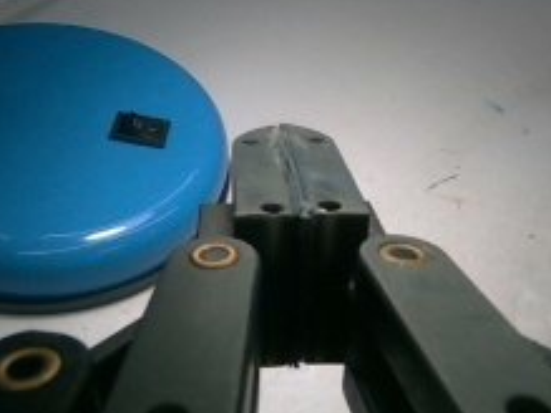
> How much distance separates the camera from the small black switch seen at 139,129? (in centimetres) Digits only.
20.8
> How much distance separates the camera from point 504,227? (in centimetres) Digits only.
25.9
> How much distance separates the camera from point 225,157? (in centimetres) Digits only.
22.3
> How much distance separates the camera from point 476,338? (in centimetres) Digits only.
6.3
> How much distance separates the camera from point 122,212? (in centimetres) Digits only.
18.4
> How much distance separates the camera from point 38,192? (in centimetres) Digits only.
18.0
